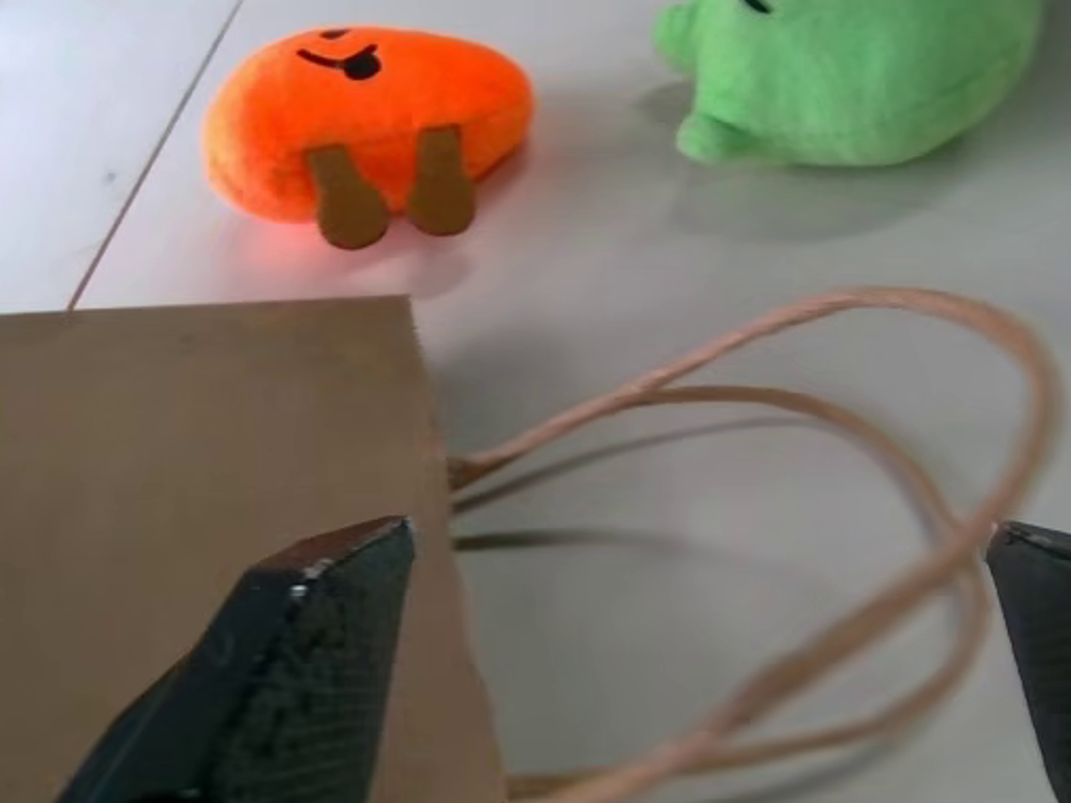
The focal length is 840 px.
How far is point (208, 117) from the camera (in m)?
0.234
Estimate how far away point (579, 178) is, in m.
0.244
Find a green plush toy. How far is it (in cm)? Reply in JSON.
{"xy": [852, 77], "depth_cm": 19.7}
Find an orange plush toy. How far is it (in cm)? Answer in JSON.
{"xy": [341, 125], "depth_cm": 22.4}
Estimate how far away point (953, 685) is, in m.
0.134
